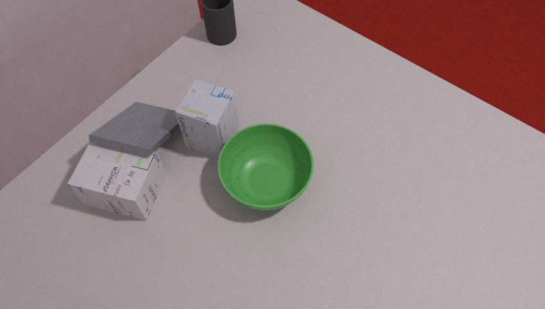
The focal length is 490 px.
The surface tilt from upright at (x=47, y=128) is 0 degrees.
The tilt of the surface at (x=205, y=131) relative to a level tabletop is 90 degrees.
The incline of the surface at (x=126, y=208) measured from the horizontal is 90 degrees.
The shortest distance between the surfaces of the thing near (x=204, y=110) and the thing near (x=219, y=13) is 156 mm.
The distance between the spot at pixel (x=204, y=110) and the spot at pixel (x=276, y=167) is 145 mm.
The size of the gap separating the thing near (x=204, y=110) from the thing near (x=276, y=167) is 10 mm.
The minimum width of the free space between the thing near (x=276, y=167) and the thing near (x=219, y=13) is 219 mm.
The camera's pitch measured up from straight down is 30 degrees.
